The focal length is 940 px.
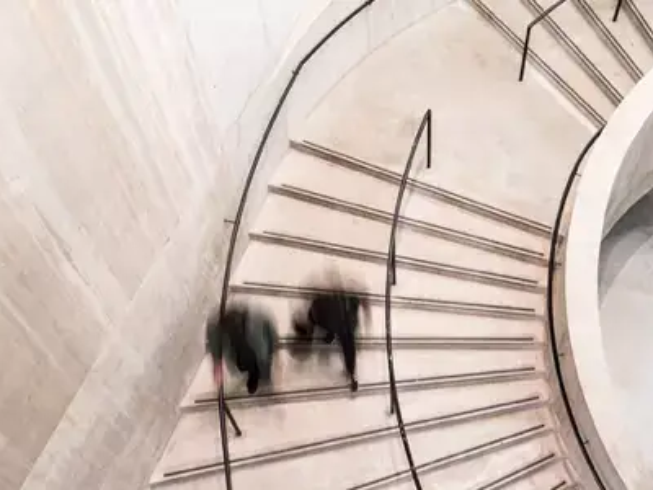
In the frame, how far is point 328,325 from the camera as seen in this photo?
8359mm

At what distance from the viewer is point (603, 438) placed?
291 inches

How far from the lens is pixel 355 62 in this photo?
9.92 meters

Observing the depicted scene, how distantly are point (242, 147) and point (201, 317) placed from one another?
1.57m

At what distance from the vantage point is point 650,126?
28.3 ft

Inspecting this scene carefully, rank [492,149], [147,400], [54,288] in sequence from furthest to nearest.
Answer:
[492,149]
[147,400]
[54,288]

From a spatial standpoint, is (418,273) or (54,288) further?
(418,273)

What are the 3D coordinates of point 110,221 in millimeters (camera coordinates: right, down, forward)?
(-1550, -170, 6887)

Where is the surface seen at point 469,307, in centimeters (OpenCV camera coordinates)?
(130, 57, 854)

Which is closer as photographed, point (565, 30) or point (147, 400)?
point (147, 400)

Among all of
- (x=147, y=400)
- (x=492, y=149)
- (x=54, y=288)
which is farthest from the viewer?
(x=492, y=149)

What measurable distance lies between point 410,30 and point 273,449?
189 inches

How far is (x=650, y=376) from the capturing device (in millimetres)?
11768

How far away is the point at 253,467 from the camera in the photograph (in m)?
8.05

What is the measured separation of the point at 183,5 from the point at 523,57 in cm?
414

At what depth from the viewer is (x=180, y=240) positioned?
7950mm

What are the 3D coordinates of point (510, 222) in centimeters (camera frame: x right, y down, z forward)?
(175, -21, 892)

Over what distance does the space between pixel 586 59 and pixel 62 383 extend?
606cm

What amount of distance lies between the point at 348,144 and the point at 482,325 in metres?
2.28

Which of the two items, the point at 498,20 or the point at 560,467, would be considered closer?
the point at 560,467

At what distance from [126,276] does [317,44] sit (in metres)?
3.19

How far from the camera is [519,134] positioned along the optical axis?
9394 mm

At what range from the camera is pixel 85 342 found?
6.93 m
